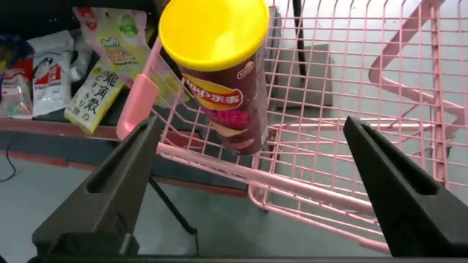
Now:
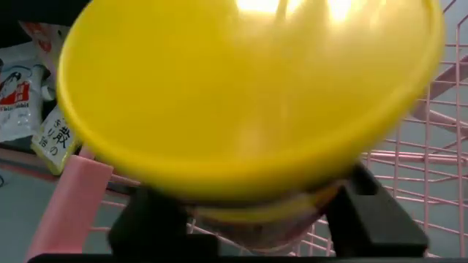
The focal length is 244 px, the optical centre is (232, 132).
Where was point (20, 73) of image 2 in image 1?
[52, 58]
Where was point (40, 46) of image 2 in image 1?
[88, 26]
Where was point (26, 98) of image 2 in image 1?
[59, 78]
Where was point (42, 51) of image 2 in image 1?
[89, 30]
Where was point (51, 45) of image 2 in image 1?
[97, 24]
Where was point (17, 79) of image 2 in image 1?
[50, 63]
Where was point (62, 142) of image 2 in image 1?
[92, 109]
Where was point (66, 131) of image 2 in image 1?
[95, 101]
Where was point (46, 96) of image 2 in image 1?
[74, 76]
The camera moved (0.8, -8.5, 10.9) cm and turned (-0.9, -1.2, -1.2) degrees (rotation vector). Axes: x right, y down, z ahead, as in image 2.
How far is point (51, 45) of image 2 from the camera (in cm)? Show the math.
Same point in image 1: (97, 24)
Lens distortion: small
Corrected for the turn = (97, 24) rotated by (0.9, 1.2, 1.2) degrees = (105, 18)
Shift in x = 105 - 51 = 54 px
Pixels from centre = 105 - 232 = -127 px
Depth = (focal length · move right - pixels from centre · move ahead) / shift = (244 · 0.8 - (-127) · 10.9) / 54 = (195.2 - (-1384.3)) / 54 = 1579.5 / 54 = 29.2 cm
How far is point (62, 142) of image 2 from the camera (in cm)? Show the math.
Same point in image 1: (92, 109)
Lens distortion: small
Corrected for the turn = (92, 109) rotated by (0.9, 1.2, 1.2) degrees = (99, 103)
Shift in y = 103 - 142 = -39 px
Pixels from centre = 103 - 132 = -29 px
Depth = (focal length · move down - pixels from centre · move ahead) / shift = (244 · (-8.5) - (-29) · 10.9) / (-39) = (-2074 - (-316.1)) / (-39) = -1757.9 / (-39) = 45.1 cm
